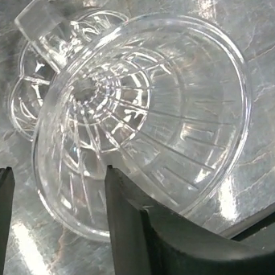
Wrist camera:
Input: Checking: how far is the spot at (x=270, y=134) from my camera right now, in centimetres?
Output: Around 33 cm
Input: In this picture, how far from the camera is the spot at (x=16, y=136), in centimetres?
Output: Around 21 cm
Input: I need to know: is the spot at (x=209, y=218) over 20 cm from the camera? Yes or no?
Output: Yes
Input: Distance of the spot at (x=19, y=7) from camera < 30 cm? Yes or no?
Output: Yes
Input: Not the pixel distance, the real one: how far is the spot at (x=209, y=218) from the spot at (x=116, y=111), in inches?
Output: Around 6 in
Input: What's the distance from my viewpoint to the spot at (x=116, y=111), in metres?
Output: Around 0.23 m
